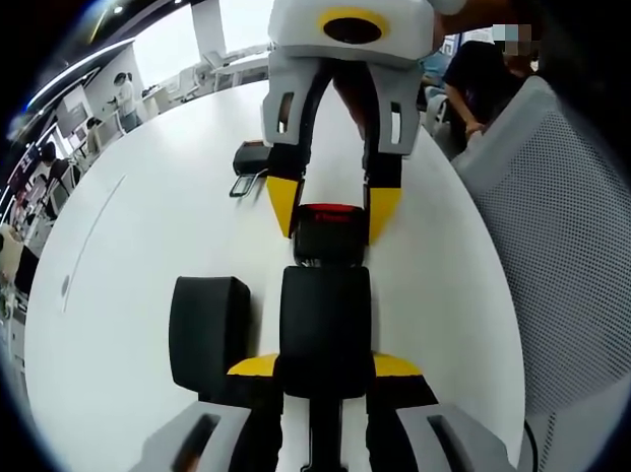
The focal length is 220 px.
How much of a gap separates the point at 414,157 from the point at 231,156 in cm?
23.0

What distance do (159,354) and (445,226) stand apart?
269 millimetres

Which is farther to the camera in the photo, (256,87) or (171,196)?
(256,87)

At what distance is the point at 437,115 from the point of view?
943 millimetres

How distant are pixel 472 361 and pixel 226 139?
0.390 m

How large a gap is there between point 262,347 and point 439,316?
4.90 inches

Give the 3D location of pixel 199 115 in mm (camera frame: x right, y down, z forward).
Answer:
(-275, -292, 402)

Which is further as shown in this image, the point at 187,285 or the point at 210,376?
the point at 187,285

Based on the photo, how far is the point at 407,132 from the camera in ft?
0.401

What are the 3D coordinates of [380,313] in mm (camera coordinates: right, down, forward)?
(44, 51, 134)

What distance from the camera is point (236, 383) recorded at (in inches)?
2.70

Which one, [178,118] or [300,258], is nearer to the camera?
[300,258]

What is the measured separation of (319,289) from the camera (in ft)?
0.388

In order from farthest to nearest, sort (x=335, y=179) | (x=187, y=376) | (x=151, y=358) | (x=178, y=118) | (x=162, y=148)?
(x=178, y=118), (x=162, y=148), (x=335, y=179), (x=151, y=358), (x=187, y=376)

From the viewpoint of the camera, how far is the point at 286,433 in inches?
3.53

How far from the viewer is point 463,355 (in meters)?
0.108

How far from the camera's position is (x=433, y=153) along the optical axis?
241mm

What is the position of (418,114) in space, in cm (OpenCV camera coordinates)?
(6.6, -8.2, 11.5)

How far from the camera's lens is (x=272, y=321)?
13.5 cm

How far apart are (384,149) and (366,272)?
81 mm

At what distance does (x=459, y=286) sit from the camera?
0.455ft

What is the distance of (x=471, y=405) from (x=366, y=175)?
0.186 meters

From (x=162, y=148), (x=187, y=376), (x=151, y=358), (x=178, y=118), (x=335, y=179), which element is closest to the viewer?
(x=187, y=376)
